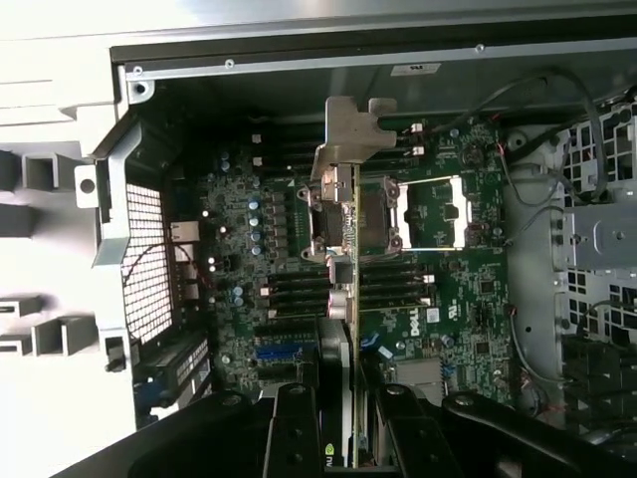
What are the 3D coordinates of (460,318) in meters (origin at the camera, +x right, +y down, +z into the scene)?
(0.136, 0.071, 0.372)

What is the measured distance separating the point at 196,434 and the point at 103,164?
0.195 metres

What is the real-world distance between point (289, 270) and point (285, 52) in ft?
0.659

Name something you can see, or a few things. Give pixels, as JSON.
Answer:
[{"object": "card", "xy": [344, 249]}]

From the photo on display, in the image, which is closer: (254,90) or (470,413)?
(470,413)

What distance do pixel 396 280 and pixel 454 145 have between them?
0.137m

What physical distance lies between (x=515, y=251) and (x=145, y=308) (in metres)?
0.339

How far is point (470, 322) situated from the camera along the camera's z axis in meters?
0.373

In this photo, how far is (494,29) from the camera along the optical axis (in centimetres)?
21.6

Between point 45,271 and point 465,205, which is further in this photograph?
point 45,271

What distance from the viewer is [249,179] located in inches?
14.27

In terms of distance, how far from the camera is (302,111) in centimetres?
33.7

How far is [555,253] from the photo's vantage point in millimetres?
388

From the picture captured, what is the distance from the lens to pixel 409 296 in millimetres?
364

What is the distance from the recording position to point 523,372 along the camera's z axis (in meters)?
0.374

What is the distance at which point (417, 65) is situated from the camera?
24.9 centimetres

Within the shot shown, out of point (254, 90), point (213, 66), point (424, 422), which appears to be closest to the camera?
point (424, 422)

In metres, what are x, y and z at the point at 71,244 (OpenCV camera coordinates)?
(-0.239, 0.001, 0.376)
